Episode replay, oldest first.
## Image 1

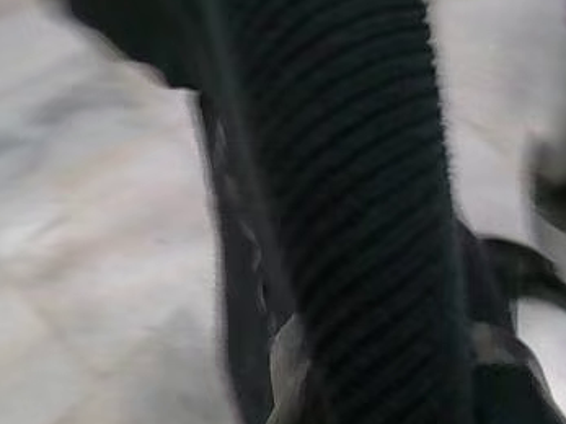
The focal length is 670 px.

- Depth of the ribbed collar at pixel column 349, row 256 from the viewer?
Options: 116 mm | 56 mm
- 56 mm
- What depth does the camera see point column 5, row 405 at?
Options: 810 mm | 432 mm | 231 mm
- 810 mm
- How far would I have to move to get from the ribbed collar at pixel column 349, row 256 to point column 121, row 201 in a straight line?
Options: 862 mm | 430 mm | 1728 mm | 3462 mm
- 862 mm
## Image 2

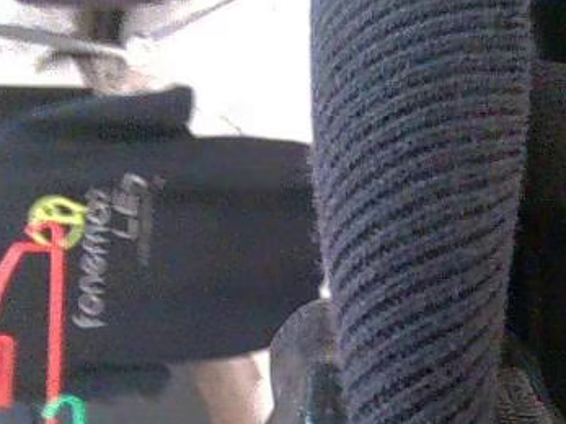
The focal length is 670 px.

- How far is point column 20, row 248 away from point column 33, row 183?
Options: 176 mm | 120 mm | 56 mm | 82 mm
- 82 mm
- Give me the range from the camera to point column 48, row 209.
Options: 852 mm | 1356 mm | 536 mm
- 852 mm
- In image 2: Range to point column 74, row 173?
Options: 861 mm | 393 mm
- 861 mm
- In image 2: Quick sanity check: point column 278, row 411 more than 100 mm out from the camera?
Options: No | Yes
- No
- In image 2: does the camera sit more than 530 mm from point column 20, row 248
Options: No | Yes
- Yes
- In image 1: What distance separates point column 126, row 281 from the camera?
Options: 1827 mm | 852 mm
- 852 mm
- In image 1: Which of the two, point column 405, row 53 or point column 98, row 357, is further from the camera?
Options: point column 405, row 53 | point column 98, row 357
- point column 98, row 357
